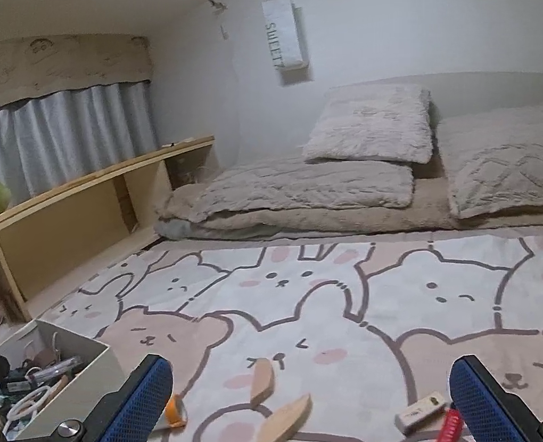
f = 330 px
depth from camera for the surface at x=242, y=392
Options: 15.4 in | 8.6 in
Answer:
15.4 in
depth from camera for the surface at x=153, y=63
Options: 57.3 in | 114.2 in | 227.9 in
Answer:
57.3 in
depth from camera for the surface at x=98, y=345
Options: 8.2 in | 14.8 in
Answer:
14.8 in
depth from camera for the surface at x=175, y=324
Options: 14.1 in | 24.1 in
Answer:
24.1 in
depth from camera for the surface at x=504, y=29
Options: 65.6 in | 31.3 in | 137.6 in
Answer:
31.3 in
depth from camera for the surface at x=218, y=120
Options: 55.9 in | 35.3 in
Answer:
55.9 in
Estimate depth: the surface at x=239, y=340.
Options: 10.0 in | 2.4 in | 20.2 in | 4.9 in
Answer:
20.2 in
